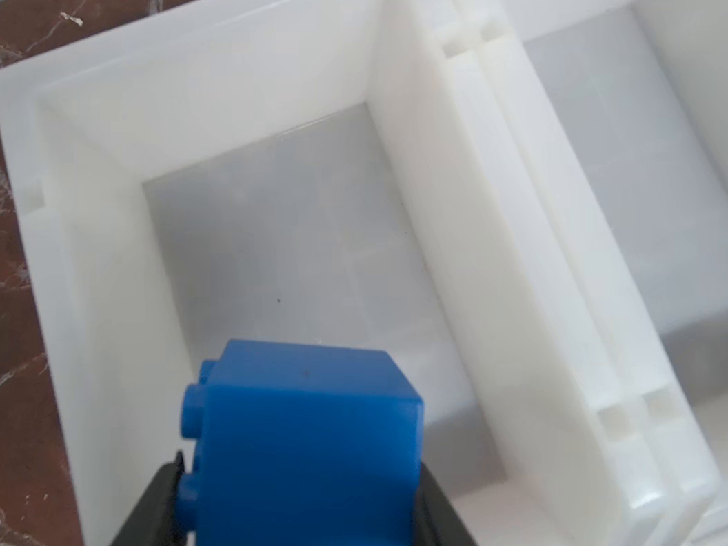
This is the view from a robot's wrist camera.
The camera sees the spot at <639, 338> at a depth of 114 millimeters.
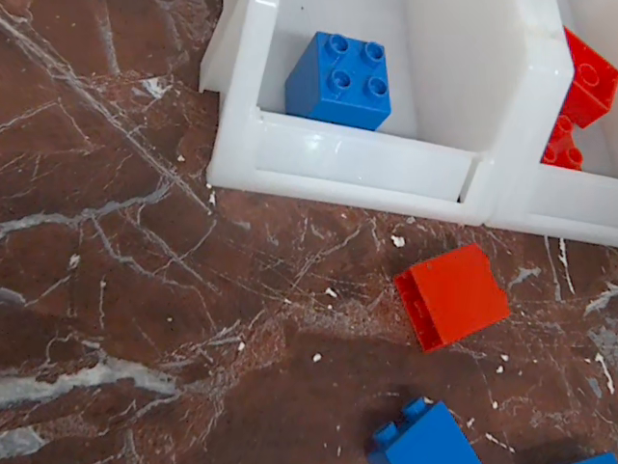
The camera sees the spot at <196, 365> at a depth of 242 millimeters.
